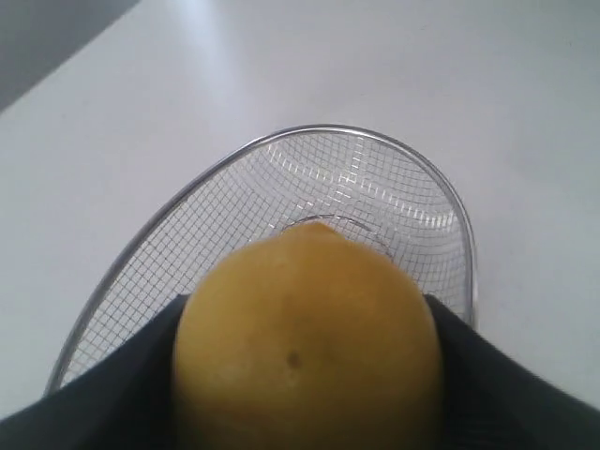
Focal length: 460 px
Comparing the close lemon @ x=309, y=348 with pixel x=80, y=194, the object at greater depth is pixel x=80, y=194.
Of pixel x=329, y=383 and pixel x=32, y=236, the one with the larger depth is pixel x=32, y=236.
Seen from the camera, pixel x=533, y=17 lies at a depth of 472mm.
